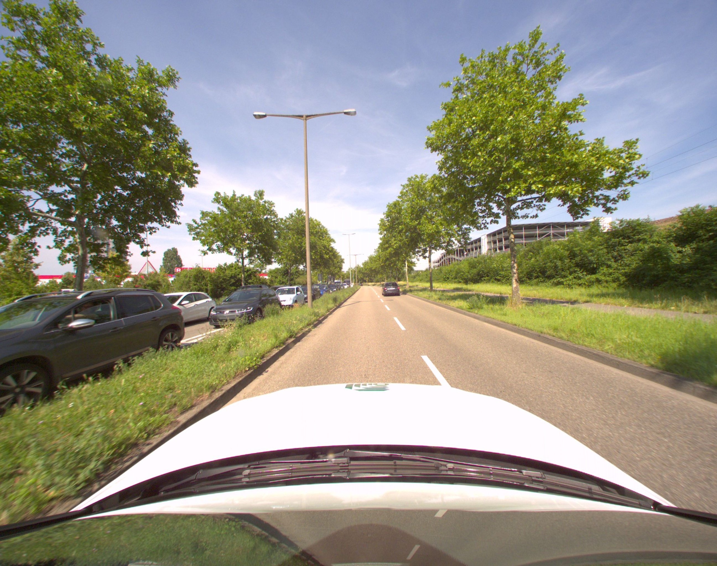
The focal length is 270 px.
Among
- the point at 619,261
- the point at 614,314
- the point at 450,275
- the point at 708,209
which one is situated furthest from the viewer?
the point at 450,275

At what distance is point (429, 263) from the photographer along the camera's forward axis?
2574cm

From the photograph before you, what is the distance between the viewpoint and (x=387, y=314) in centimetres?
1205

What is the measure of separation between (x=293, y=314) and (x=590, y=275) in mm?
21401

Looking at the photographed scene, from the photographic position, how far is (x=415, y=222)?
23.5m

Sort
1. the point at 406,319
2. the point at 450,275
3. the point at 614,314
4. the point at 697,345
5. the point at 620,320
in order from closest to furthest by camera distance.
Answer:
the point at 697,345
the point at 620,320
the point at 614,314
the point at 406,319
the point at 450,275

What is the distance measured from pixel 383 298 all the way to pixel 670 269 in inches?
687

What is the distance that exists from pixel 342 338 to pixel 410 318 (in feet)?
13.3

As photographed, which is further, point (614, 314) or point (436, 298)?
point (436, 298)

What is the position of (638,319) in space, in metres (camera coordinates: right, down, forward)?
(6.44, 0.87, 6.28)

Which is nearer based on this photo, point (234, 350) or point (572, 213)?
point (234, 350)

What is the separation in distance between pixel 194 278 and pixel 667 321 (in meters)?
34.1

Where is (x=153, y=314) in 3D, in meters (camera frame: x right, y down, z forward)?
(-4.41, 0.68, 5.62)

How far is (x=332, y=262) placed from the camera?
2291 inches

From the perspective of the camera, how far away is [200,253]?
2406cm

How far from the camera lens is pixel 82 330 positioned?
13.8ft

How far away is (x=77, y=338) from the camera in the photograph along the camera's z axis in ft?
13.5

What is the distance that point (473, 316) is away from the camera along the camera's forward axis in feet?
34.7

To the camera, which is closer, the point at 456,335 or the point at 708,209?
the point at 456,335

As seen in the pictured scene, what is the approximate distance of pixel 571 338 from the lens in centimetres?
573

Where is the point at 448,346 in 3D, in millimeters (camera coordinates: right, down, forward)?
(1941, 1464, 6132)

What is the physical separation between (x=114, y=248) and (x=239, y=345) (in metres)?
13.4

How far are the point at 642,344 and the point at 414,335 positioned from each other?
4.42 meters
